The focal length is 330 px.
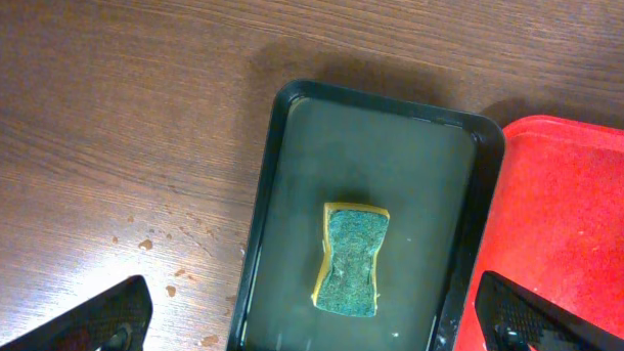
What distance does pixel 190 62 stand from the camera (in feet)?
1.027

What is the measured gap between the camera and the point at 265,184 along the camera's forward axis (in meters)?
0.294

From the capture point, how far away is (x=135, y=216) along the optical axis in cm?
32.4

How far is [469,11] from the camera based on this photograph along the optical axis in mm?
296

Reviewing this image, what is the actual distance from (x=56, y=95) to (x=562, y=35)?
47.6cm

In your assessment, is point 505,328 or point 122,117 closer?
point 505,328

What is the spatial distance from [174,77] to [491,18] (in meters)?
0.297

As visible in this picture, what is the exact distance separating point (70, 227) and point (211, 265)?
5.75 inches

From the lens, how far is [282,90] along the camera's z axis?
272 millimetres

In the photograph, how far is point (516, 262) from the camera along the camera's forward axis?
0.304 meters

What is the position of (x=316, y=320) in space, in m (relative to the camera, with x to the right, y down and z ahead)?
(0.004, 0.139, 0.317)

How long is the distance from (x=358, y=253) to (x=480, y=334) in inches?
5.81

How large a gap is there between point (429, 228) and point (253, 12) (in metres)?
0.258

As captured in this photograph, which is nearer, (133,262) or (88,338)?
(88,338)

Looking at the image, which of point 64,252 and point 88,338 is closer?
point 88,338

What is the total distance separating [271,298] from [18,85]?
0.320m

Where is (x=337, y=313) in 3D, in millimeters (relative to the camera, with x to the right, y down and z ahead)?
(24, 131, 313)

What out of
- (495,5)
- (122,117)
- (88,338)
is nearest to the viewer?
(88,338)

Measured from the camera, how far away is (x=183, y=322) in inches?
12.91

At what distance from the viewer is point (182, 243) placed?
323mm

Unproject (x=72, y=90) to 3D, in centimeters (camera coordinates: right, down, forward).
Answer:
(-23.2, -8.2, 32.1)

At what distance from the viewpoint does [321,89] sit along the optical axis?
11.17 inches

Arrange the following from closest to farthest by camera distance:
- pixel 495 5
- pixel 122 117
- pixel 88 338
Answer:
pixel 88 338 < pixel 495 5 < pixel 122 117
